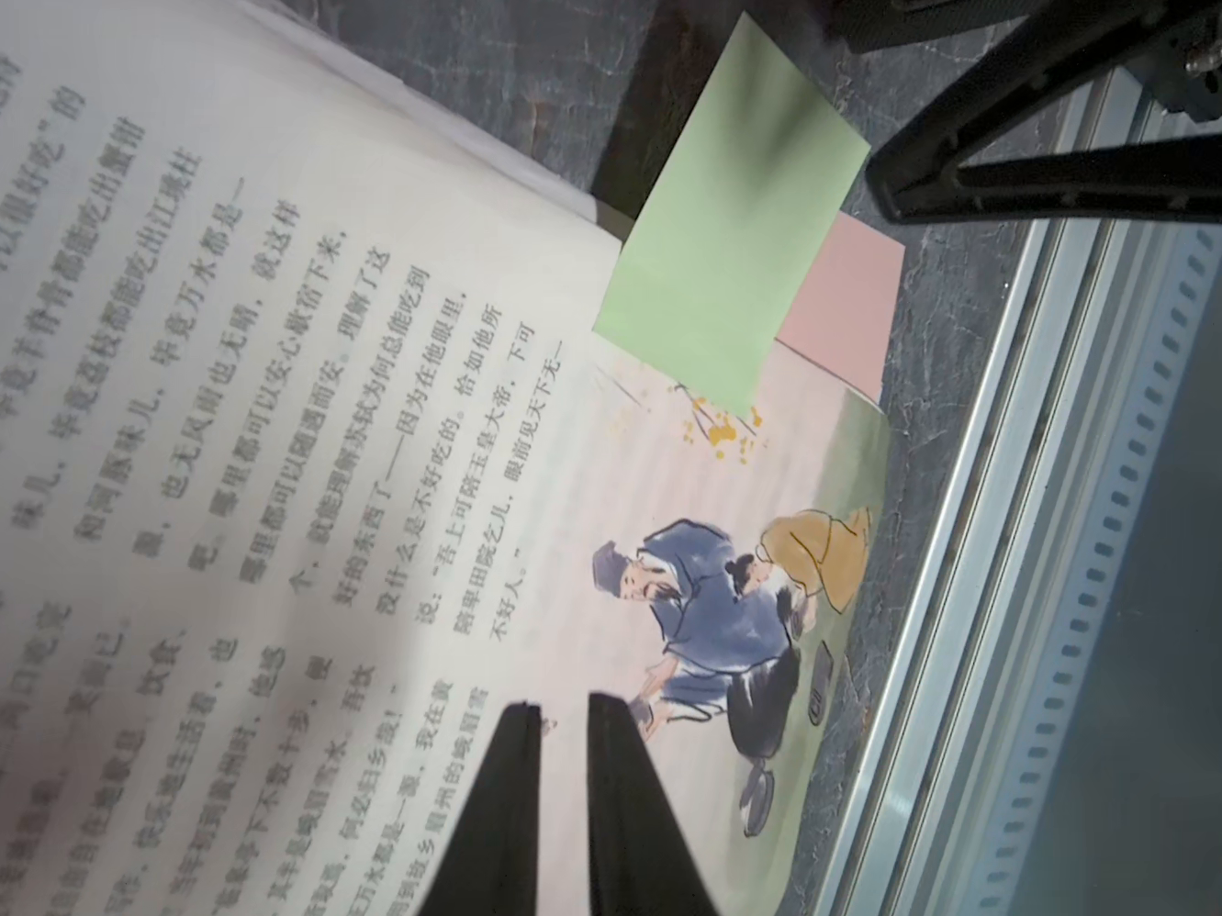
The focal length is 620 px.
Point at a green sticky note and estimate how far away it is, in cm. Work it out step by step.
Location: (765, 163)
Opposite edges: (664, 371), (809, 82)
Apparent span = √((809 − 664)² + (371 − 82)²) = 323 px
Actual span ≈ 8.3 cm
Depth = focal length × actual span ÷ apparent span = 620 × 8.3 ÷ 323 = 15.9 cm
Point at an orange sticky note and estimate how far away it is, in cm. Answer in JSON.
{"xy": [844, 305], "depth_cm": 19.0}
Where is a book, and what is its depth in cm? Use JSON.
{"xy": [196, 477], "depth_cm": 11.0}
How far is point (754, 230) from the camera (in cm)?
16.0
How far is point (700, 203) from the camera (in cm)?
15.2
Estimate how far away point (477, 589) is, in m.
0.135
